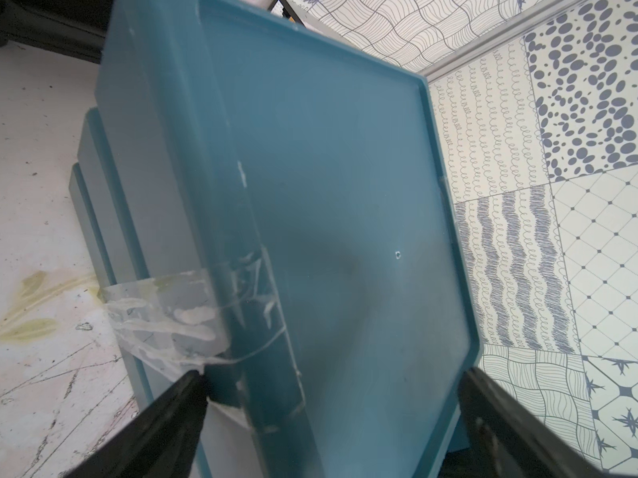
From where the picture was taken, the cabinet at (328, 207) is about eleven centimetres away.
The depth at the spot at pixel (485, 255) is sixty-seven centimetres.
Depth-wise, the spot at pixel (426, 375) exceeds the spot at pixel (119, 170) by four centimetres.
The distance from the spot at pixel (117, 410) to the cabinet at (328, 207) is twenty-five centimetres.
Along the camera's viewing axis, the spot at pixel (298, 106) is ten centimetres out.
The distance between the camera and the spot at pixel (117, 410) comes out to twenty-three centimetres.
